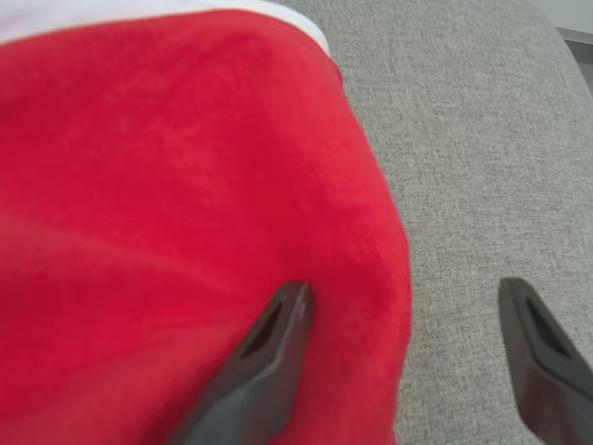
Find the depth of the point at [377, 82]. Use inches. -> Estimated at 7.1in.
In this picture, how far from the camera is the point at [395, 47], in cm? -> Approximately 19.1cm.
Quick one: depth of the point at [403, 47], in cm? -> 19.3cm or so.
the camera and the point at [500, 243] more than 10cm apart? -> yes
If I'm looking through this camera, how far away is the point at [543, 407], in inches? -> About 3.0in.
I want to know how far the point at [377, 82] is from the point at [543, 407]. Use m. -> Estimated: 0.136m.
